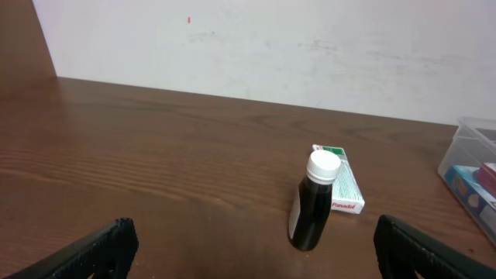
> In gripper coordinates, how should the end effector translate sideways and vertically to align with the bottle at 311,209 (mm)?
Move the gripper 60 mm right and 98 mm down.
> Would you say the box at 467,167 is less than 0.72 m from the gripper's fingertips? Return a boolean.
true
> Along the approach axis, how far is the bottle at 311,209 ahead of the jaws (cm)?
The bottle at 311,209: 12.1 cm.
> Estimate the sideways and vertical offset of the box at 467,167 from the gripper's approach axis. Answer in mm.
The alignment correction needed for the box at 467,167 in the tool frame is 320 mm right and 125 mm down.
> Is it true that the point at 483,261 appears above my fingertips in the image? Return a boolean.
False.
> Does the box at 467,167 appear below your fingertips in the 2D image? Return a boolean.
False.
